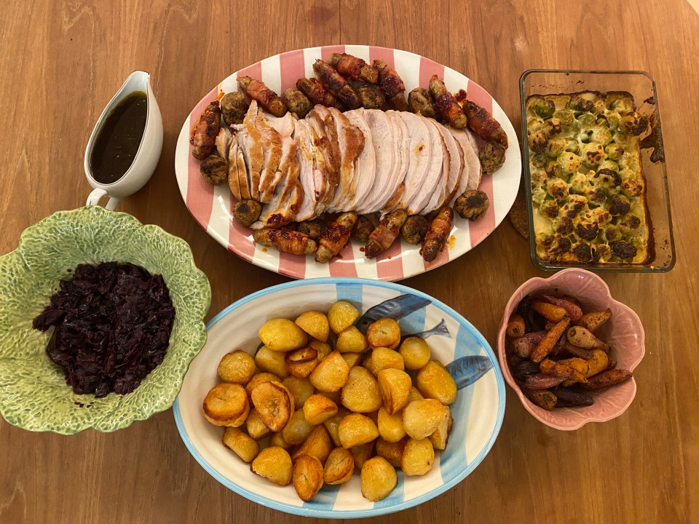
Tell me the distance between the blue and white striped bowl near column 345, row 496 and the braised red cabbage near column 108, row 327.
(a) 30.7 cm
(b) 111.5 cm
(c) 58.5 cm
a

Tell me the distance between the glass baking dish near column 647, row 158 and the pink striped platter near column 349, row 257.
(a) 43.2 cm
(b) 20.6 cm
a

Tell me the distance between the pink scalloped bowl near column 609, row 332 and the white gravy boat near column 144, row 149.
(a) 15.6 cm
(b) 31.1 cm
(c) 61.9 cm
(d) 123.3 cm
c

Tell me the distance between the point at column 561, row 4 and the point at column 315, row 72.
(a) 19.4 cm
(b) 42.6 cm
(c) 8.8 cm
b

